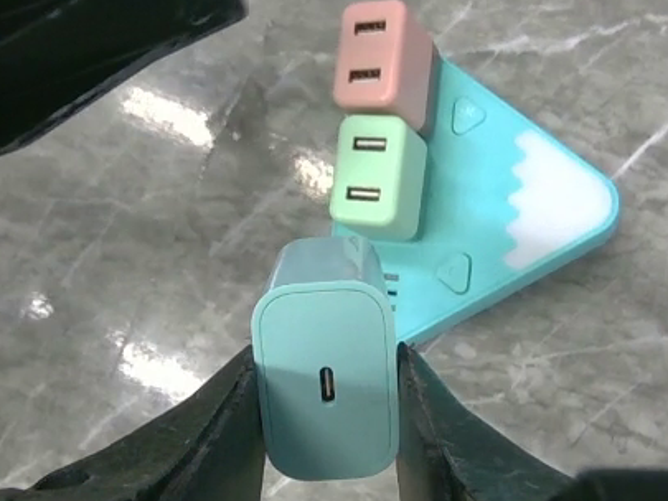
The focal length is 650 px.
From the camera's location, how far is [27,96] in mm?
167

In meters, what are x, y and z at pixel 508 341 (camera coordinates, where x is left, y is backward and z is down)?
(-0.080, -0.295, 0.042)

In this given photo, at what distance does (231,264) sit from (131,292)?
0.174ft

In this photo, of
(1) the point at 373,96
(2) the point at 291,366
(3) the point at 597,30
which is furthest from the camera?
(3) the point at 597,30

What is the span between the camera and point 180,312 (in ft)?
1.047

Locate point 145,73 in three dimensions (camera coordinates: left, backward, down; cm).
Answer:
(9.5, -33.5, -8.9)

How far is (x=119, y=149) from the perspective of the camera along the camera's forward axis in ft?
1.092

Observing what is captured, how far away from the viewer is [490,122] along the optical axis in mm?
264

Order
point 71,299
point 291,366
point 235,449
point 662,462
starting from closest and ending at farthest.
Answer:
point 235,449 < point 291,366 < point 662,462 < point 71,299

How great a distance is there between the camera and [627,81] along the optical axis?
0.299 m

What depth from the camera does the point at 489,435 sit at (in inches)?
3.65

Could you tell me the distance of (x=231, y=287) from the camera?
317 millimetres

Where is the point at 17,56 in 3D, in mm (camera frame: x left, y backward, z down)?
(75, -158, -46)

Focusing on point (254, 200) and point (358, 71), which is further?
point (254, 200)

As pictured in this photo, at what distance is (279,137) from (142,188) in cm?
7.4

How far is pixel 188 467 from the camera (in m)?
0.084

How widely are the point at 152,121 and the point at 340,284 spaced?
0.774 feet

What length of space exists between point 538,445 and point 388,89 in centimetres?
17.2

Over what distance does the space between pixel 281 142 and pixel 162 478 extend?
10.11 inches

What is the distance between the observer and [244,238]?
1.044 feet

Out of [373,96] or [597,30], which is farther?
[597,30]

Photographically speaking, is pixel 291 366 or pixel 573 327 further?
pixel 573 327

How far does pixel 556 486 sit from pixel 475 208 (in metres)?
0.198
